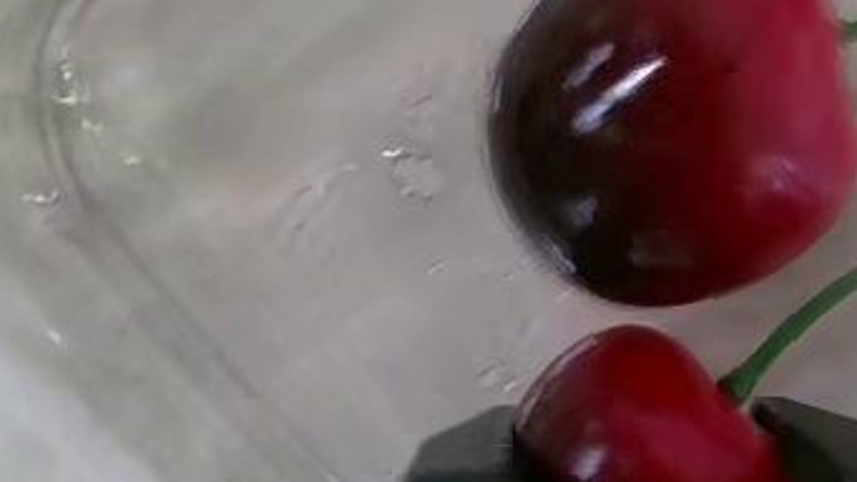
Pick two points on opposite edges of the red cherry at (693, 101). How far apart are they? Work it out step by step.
Real span ~ 3.4 cm
Edges: (499, 173), (841, 48)
Span in pixels = sqrt((841 - 499)**2 + (173 - 48)**2) = 364 px
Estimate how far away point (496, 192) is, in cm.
10.3
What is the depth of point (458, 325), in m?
0.11
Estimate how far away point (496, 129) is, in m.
0.10
